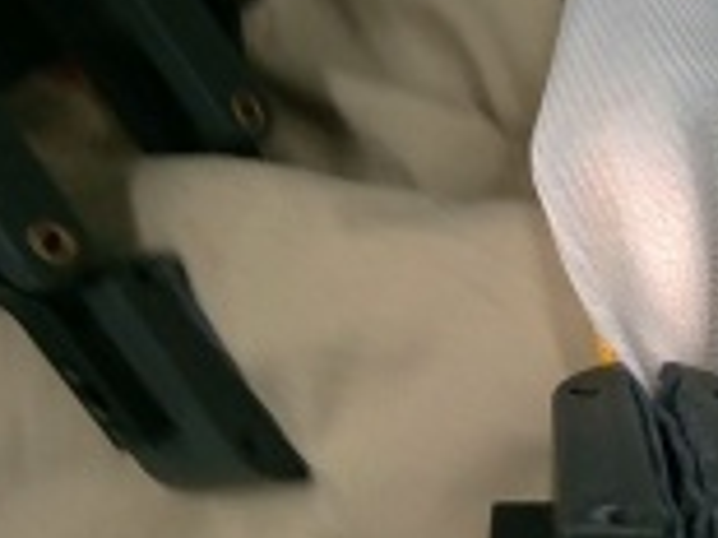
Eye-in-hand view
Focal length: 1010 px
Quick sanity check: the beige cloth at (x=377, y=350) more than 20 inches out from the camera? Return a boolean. False
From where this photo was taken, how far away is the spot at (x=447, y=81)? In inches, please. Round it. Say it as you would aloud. Eight inches.
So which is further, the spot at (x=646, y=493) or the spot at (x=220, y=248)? The spot at (x=220, y=248).
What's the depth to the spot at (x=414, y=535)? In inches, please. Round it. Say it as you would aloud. Seven inches.
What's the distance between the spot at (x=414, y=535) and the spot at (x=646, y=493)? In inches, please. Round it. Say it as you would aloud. Four inches.
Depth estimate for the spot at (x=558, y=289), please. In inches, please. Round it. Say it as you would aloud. Seven inches.
